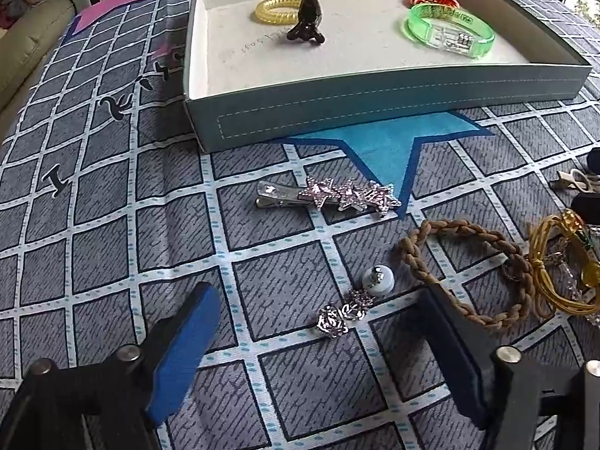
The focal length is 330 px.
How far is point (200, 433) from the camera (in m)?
0.092
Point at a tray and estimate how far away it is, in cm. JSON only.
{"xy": [345, 75], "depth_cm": 14.3}
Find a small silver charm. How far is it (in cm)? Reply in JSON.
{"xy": [330, 323], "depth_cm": 11.4}
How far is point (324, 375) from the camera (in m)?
0.106
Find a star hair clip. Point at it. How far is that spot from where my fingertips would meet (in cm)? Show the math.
Where the fingertips would meet: at (317, 286), depth: about 13.1 cm
Star hair clip: at (351, 195), depth: about 14.1 cm
Forward = object depth - fingertip depth = 14.1 - 13.1 = 1.0 cm
Right of the fingertips: about 1.5 cm
Down from the fingertips: about -3.7 cm
Total distance = sqrt(forward^2 + right^2 + down^2) = sqrt(1.0^2 + 1.5^2 + (-3.7)^2) = 4.1 cm
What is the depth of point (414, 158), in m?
0.162
